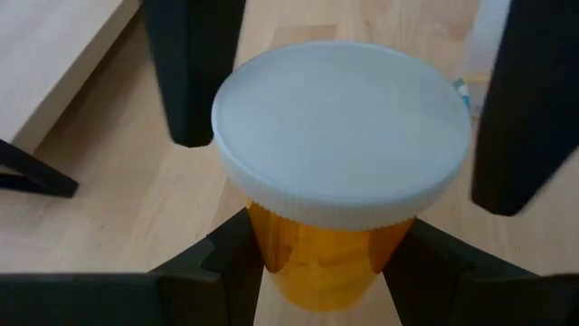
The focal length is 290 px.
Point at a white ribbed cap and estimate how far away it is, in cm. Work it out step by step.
Position in the image: (340, 120)
Endpoints: (214, 128), (468, 143)
Apparent size = √((468 − 214)² + (143 − 128)²) = 254 px
Physical size ≈ 4.0 cm
Distance from the camera = focal length × physical size ÷ apparent size = 290 × 4.0 ÷ 254 = 4.6 cm
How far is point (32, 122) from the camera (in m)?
0.156
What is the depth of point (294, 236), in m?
0.054
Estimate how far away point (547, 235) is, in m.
0.124
